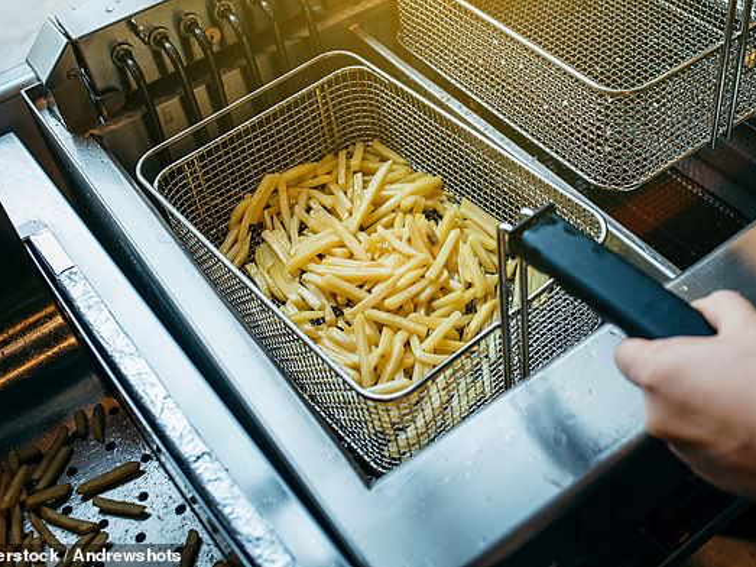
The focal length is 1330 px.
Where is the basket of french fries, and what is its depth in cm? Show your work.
Location: (367, 249)
Endpoints: (220, 114), (506, 379)
Size in the image = sqrt((506 - 220)^2 + (379 - 114)^2) = 390 px
Actual size: about 26.6 cm
Depth = focal length * actual size / size in the image = 1330 * 26.6 / 390 = 90.7 cm
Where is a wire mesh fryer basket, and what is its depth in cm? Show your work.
Location: (432, 154)
Endpoints: (237, 106), (502, 388)
Size in the image = sqrt((502 - 237)^2 + (388 - 106)^2) = 387 px
Actual size: about 26.4 cm
Depth = focal length * actual size / size in the image = 1330 * 26.4 / 387 = 90.7 cm
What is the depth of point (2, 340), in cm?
101.8
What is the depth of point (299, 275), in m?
0.920
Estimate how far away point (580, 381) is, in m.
0.731
